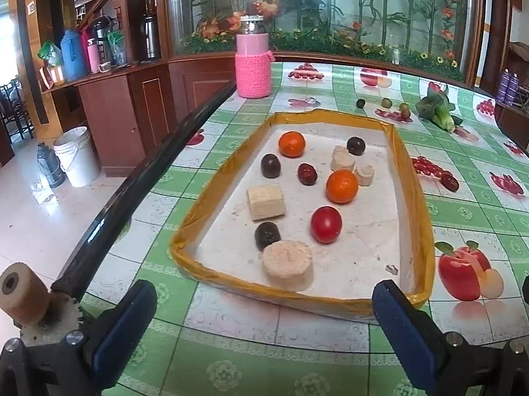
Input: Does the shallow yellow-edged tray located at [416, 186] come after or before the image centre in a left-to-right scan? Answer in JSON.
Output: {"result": "after"}
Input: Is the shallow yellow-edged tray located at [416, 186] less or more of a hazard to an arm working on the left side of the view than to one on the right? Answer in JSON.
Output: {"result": "less"}
